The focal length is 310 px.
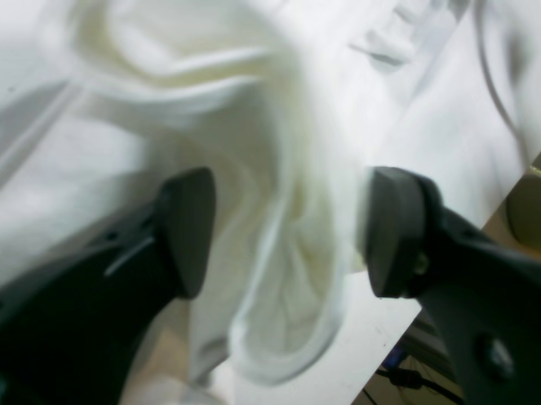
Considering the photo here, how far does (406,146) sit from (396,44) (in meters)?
0.081

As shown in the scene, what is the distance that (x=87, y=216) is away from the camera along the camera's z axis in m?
0.149

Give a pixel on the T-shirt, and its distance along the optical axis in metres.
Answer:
(99, 157), 0.145 metres

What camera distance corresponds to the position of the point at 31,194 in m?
0.144

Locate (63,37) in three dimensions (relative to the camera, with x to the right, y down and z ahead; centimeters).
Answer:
(-9.3, -7.4, 14.6)

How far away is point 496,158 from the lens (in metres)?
0.285

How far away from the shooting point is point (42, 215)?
0.146 meters

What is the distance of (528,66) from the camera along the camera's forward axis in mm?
307

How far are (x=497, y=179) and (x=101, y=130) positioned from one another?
33.4cm

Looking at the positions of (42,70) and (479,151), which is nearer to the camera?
(42,70)

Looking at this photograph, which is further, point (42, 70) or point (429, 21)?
point (429, 21)

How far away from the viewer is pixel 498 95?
28.7 cm

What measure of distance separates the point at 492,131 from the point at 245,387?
31.1cm

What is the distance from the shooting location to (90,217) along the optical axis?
0.486 ft

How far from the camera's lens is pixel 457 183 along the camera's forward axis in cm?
26.2

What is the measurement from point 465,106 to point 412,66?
0.071 meters

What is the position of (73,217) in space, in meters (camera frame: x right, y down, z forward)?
(-0.091, 0.007, 0.149)

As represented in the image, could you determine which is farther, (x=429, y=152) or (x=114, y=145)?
(x=429, y=152)
